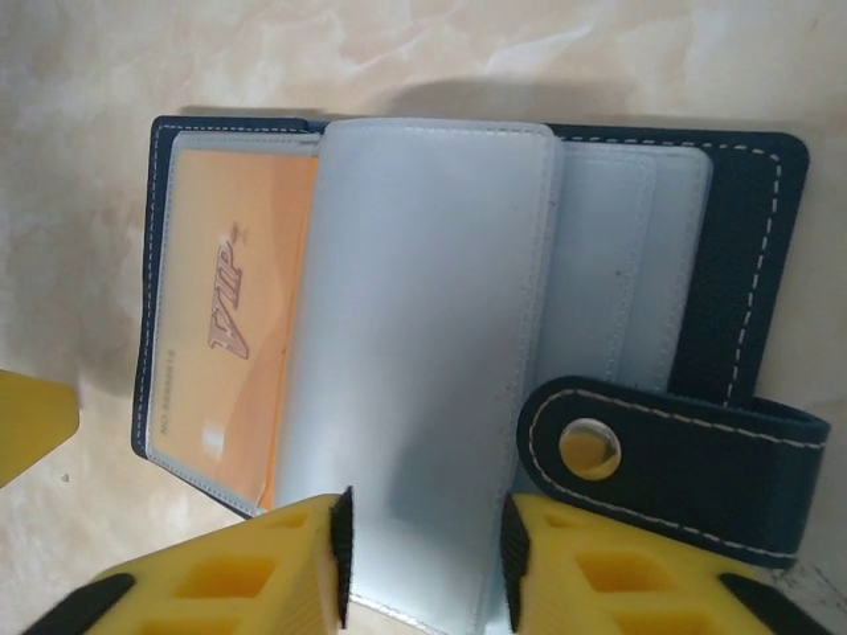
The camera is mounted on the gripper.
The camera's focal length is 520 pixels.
- If the picture were mirrored horizontally, on which side of the pale grey-blue leaf seen at x=424, y=332 would the orange-yellow plastic credit card seen at x=232, y=318 show up, right or left? Format: JSON
- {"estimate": "right"}
- Leave the rightmost of the two items and take the other. Which one gets taken, the orange-yellow plastic credit card seen at x=232, y=318 or the pale grey-blue leaf seen at x=424, y=332? Format: JSON
- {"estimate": "the orange-yellow plastic credit card"}
